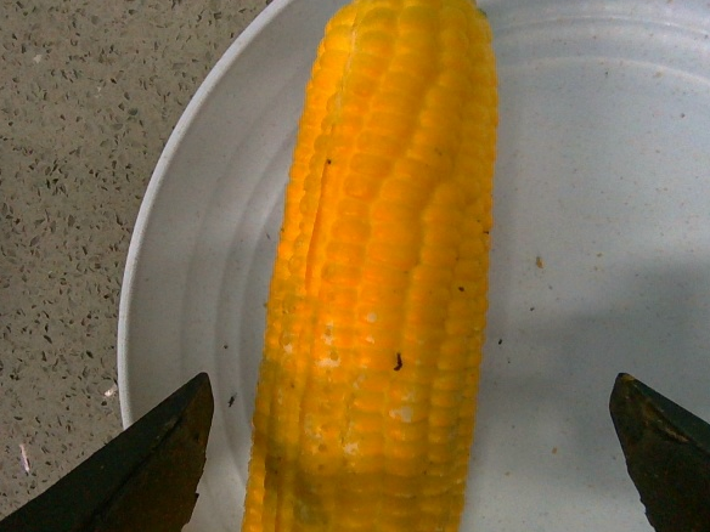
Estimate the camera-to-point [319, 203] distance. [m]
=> About 0.093 m from the camera.
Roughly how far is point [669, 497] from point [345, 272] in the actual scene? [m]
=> About 0.069 m.
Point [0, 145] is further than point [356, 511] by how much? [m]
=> Point [0, 145] sits 0.068 m further back.
